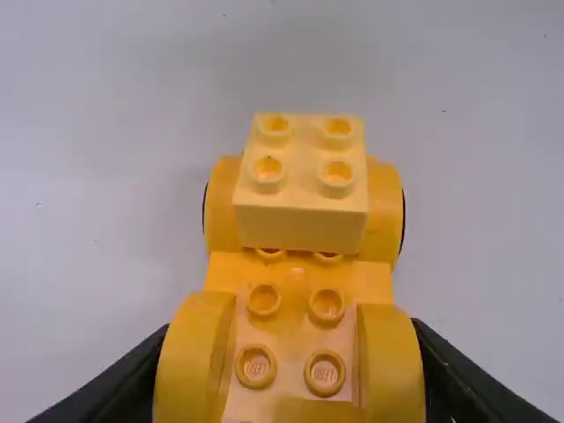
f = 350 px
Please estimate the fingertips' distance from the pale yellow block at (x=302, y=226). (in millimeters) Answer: 33 mm.
